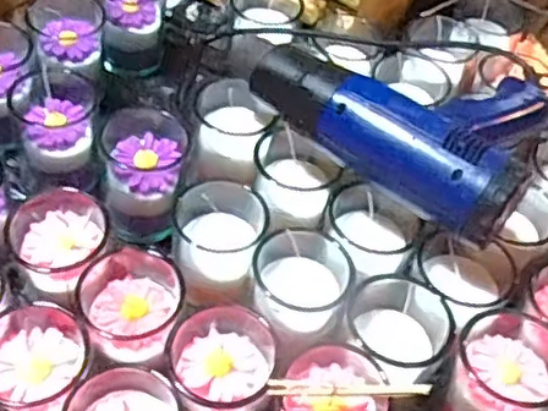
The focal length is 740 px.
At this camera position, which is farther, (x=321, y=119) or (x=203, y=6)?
(x=203, y=6)

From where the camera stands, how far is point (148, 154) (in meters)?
0.594

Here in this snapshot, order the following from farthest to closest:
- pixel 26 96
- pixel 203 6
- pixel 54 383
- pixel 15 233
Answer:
pixel 203 6, pixel 26 96, pixel 15 233, pixel 54 383

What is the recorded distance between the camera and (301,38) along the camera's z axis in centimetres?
69.8

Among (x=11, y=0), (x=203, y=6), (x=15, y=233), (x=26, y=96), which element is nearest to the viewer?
(x=15, y=233)

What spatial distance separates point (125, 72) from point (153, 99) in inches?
1.69

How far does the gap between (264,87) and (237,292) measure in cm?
16.0

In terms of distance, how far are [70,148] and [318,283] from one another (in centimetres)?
23.3

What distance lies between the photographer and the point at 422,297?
536mm

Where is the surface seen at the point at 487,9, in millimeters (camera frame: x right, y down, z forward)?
(220, -202, 773)

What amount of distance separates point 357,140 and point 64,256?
229 millimetres

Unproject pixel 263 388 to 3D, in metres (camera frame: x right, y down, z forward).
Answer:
(-0.006, 0.111, 0.453)

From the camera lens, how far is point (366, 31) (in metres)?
0.713

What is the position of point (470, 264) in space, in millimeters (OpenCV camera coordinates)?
(149, 45, 572)

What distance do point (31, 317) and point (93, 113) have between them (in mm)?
202

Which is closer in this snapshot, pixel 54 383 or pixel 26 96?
pixel 54 383

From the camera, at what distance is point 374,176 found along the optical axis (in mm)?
545

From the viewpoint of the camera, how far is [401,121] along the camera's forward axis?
53.3cm

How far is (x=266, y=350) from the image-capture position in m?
0.504

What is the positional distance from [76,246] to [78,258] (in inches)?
0.44

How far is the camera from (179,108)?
736 mm

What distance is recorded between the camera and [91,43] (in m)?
0.678
